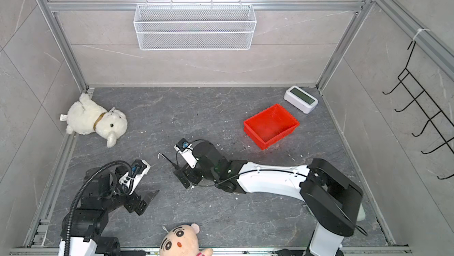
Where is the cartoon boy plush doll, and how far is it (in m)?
(179, 248), 0.696 m
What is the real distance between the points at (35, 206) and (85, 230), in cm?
52.0
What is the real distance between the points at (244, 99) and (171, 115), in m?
0.358
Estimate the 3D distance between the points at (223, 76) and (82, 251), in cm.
93.1
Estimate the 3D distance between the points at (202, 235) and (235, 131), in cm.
43.6
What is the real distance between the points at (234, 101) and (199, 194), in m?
0.480
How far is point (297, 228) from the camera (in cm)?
82.0
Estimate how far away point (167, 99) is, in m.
1.185
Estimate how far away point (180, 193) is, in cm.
89.3
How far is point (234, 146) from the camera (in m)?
1.022
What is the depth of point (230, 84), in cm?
127.7
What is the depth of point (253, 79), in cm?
124.6
